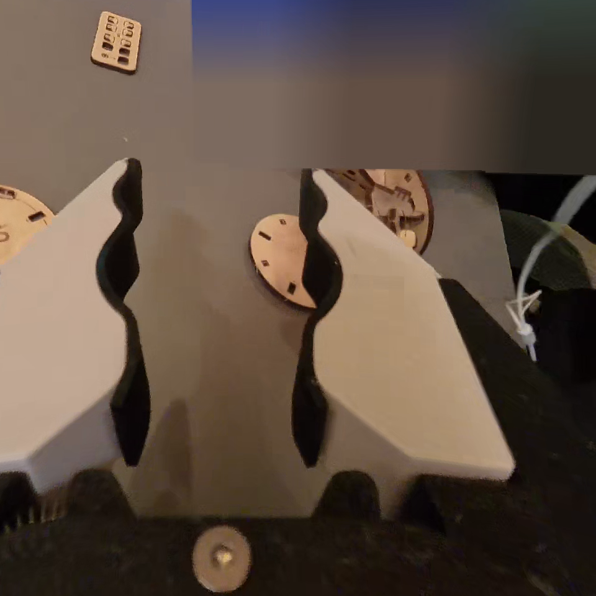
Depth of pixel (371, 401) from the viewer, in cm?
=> Close to 7.5 cm.
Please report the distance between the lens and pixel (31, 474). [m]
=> The camera is 0.062 m from pixel (31, 474).
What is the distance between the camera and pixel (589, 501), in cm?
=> Roughly 6.9 cm.
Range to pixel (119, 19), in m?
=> 0.271 m from the camera.
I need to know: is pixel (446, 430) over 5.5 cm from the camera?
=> yes
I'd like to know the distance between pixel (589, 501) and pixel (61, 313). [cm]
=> ~7.7 cm
